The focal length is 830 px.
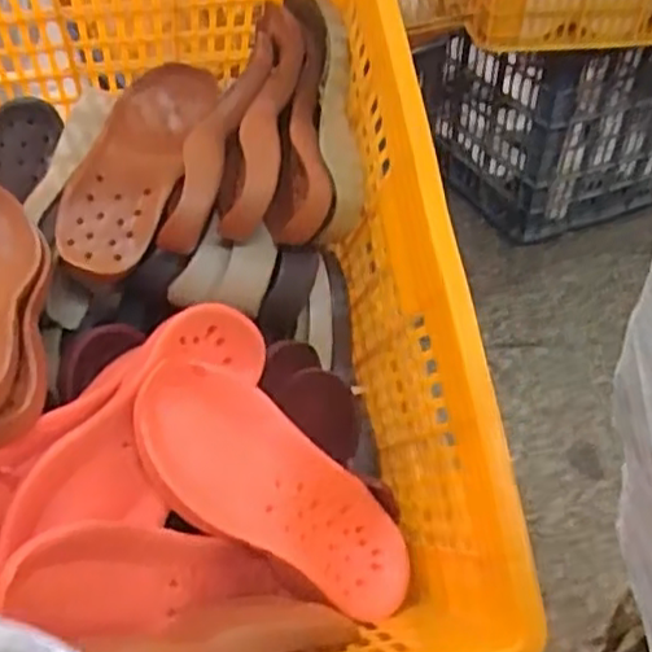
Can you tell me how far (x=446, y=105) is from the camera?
1.739m

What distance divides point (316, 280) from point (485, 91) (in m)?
0.937

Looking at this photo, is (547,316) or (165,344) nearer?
(165,344)

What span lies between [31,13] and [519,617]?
701 mm

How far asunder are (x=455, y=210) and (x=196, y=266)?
1.084 meters

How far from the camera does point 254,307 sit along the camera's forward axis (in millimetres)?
822

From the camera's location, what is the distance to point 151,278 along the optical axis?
824 millimetres

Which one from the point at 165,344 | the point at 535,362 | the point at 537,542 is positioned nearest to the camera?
the point at 165,344

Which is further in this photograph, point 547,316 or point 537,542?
point 547,316

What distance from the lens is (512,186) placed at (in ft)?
5.462

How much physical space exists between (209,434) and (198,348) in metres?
0.085

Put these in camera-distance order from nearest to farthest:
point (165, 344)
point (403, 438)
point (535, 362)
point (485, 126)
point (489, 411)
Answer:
point (489, 411), point (165, 344), point (403, 438), point (535, 362), point (485, 126)

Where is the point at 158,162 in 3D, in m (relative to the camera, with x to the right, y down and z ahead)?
(-0.171, -0.167, 0.828)

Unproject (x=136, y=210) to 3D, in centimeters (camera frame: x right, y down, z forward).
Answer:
(-18.6, -11.3, 79.8)

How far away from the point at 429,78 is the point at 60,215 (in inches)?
43.50

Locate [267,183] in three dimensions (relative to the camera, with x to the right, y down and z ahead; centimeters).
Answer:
(-5.5, -13.4, 76.5)

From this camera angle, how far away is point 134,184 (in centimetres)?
80.8

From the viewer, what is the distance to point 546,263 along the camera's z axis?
162.6cm

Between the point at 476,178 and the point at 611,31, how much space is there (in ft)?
1.580

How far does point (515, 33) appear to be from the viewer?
1297 millimetres

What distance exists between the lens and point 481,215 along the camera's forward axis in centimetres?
175.7

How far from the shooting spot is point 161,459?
684mm
